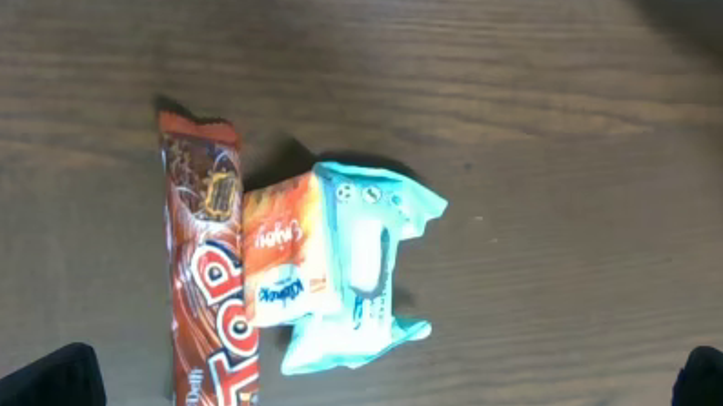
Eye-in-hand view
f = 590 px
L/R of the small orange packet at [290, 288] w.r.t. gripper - left
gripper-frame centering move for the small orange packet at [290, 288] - 4.9 centimeters left, 11.5 centimeters down
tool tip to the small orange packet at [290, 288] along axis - 17.5 centimeters
